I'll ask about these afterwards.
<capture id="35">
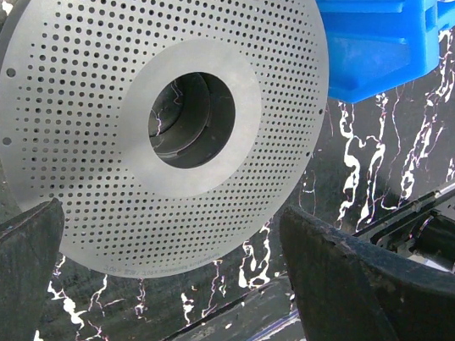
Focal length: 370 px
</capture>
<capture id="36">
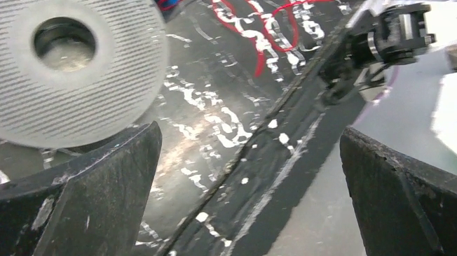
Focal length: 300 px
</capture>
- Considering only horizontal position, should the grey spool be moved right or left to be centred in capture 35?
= right
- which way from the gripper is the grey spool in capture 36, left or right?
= left
